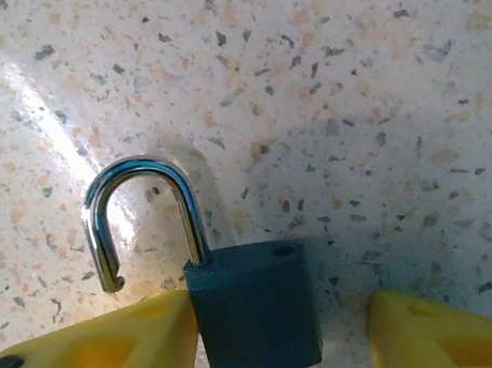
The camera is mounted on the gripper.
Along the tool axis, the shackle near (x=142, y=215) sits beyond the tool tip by 0.7 centimetres.
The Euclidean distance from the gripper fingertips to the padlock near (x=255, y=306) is 1.6 centimetres.
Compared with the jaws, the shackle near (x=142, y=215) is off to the left.
